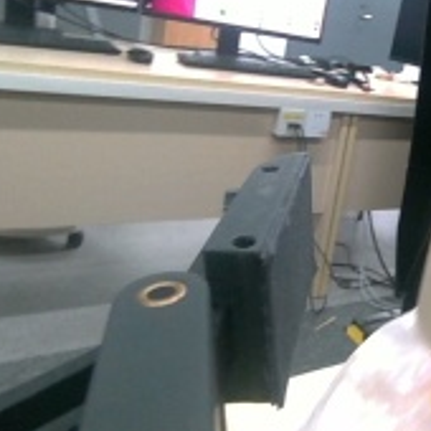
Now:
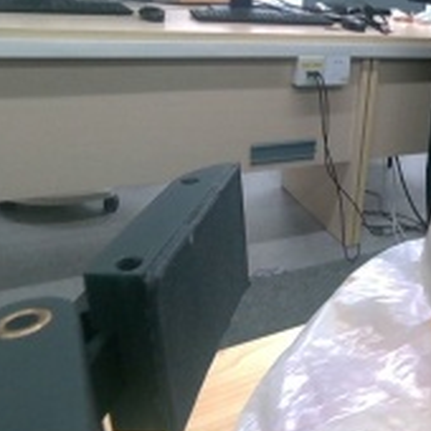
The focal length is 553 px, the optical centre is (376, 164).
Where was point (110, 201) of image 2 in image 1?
[74, 236]
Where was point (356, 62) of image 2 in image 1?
[336, 117]
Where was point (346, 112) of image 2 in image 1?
[322, 165]
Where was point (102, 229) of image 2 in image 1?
[63, 265]
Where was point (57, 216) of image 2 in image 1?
[17, 249]
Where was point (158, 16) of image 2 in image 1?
[146, 58]
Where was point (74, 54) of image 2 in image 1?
[59, 90]
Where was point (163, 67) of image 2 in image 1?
[146, 108]
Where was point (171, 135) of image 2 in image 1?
[147, 176]
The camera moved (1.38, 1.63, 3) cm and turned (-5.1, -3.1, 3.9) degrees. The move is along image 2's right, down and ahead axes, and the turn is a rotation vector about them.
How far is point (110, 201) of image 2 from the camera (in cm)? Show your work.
In image 1: (74, 236)
Lens distortion: small
Without the rotation = (74, 236) rotated by (5.1, 3.1, -3.9) degrees = (118, 204)
Parallax in x = 118 - 110 = 8 px, too small to triangulate
Depth ≈ 188.8 cm
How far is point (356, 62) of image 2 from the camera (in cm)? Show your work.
In image 1: (336, 117)
Lens distortion: small
Without the rotation = (336, 117) rotated by (5.1, 3.1, -3.9) degrees = (361, 69)
Parallax in y = 69 - 62 = 7 px, too small to triangulate
Depth ≈ 162.6 cm
